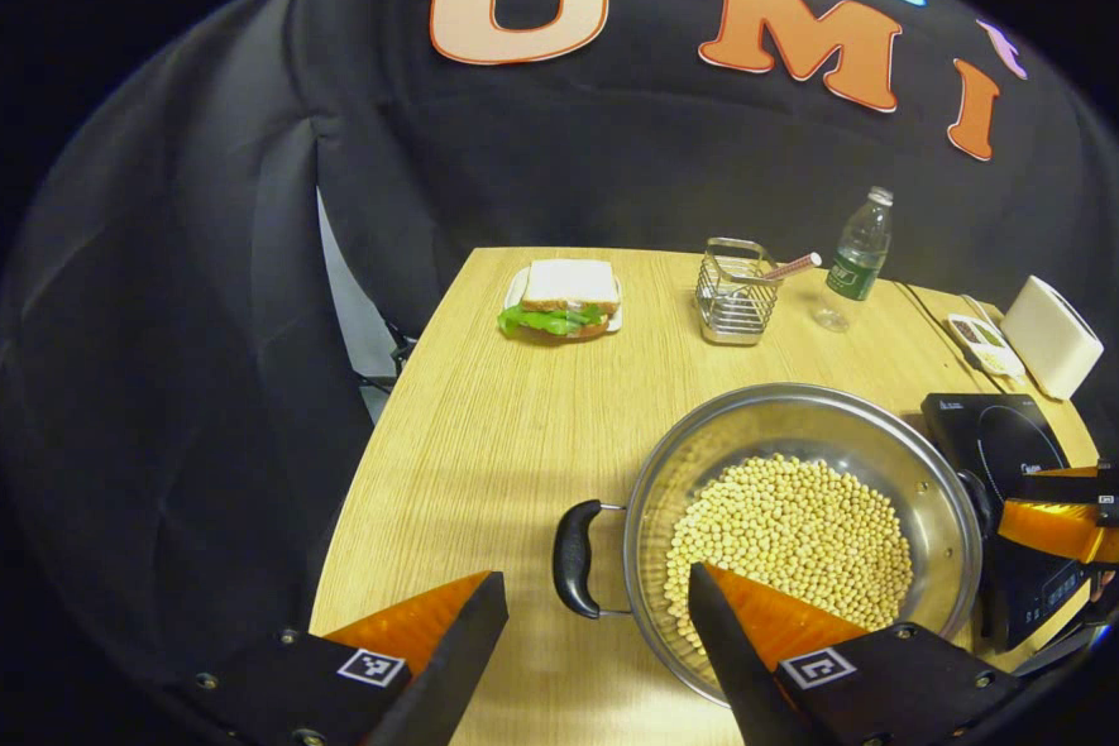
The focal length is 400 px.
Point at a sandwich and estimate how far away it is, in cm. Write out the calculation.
Location: (565, 306)
Endpoints: (521, 295), (620, 301)
Apparent size = √((620 - 521)² + (301 - 295)²) = 99 px
True size ≈ 10.5 cm
Distance = focal length · true size / apparent size = 400 · 10.5 / 99 = 42.4 cm
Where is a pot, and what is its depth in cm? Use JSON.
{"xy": [795, 420], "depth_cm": 28.6}
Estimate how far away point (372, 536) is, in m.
0.253
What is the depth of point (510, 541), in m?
0.262
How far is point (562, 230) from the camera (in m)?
0.631
